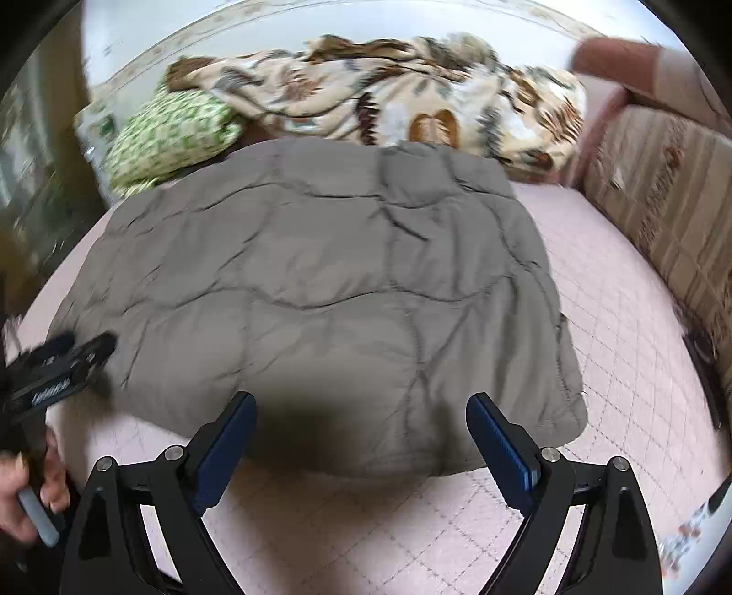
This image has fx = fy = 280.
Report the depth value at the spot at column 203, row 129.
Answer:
44.3 cm.
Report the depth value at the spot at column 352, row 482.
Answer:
16.3 cm.
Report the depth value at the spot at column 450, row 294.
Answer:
17.1 cm.
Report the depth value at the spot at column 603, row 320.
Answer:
23.7 cm.
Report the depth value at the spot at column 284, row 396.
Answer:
14.1 cm.
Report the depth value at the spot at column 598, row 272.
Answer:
29.5 cm.
